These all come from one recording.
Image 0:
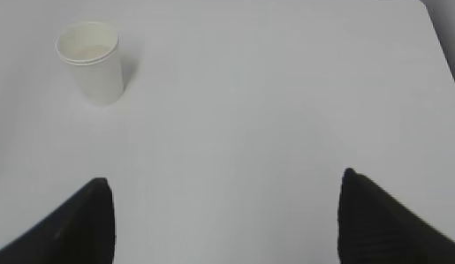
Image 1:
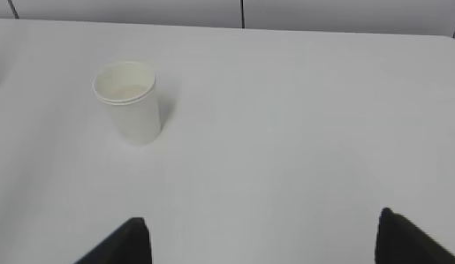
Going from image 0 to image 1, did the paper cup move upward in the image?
No
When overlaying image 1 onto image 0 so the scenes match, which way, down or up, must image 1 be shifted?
Up
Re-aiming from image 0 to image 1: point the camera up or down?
Up
